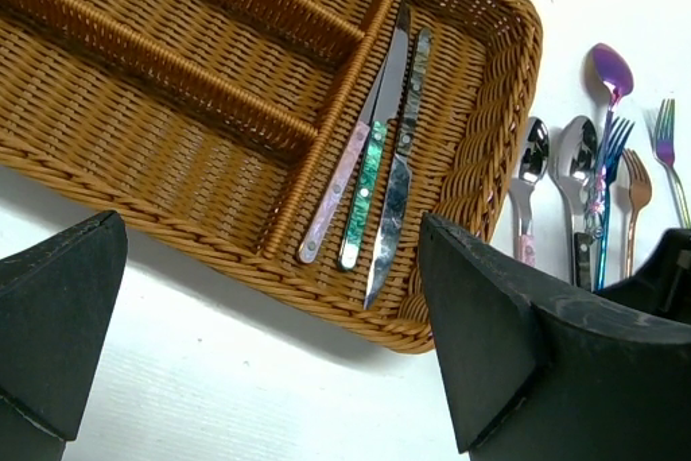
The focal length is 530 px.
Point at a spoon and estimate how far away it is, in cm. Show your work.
Pixel: (573, 169)
Edge pixels: (569, 254), (576, 117)
Size in the image = √((576 - 569)² + (254 - 117)²) = 137 px
Physical size ≈ 11.4 cm
Depth = focal length · physical size / size in the image = 530 · 11.4 / 137 = 44.1 cm
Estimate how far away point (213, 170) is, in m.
0.372
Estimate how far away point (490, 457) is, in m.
0.095
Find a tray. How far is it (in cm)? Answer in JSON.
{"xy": [147, 20], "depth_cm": 39.0}
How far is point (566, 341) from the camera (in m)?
0.069
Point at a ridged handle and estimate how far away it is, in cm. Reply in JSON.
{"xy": [309, 247], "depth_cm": 36.4}
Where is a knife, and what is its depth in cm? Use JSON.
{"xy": [387, 239], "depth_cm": 38.2}
